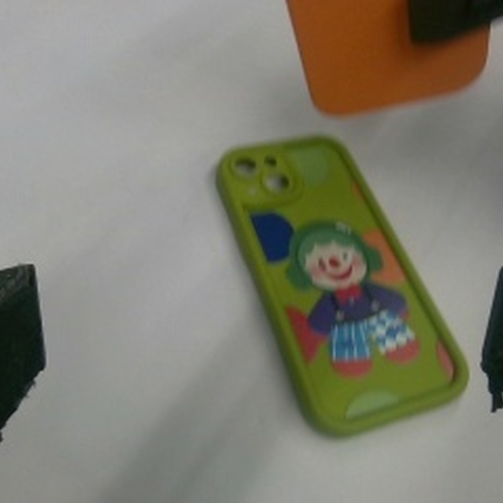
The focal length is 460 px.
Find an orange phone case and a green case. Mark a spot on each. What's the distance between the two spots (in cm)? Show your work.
Orange phone case: at (372, 70), depth ≈ 19.6 cm
Green case: at (374, 361), depth ≈ 19.5 cm
Difference across the image ≈ 12.6 cm
Depth difference = 19.6 - 19.5 = 0.1 cm
Total distance = sqrt(difference across the image^2 + depth difference^2) = sqrt(12.6^2 + 0.1^2) = 12.6 cm
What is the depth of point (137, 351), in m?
0.199
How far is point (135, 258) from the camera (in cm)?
22.1
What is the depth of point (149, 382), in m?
0.192
